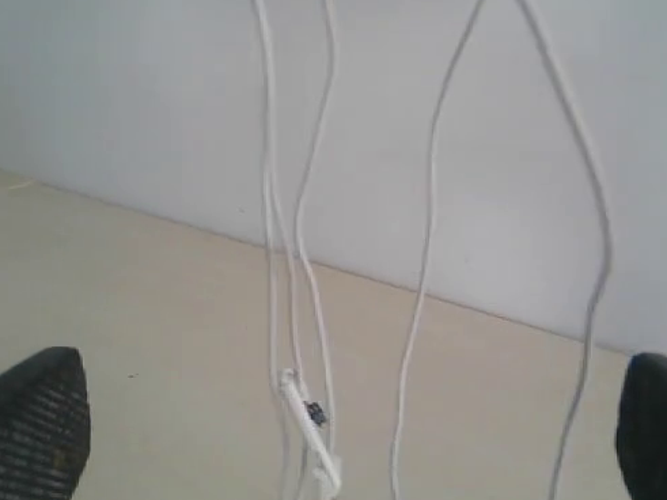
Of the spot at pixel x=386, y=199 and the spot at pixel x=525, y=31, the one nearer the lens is the spot at pixel x=525, y=31.
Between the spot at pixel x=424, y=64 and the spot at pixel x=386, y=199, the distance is 126 mm.
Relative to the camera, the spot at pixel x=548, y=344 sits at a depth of 527 mm.
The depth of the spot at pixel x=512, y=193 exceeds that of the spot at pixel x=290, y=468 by 112 mm.
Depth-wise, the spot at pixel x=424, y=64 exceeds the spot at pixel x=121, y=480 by 121 mm.
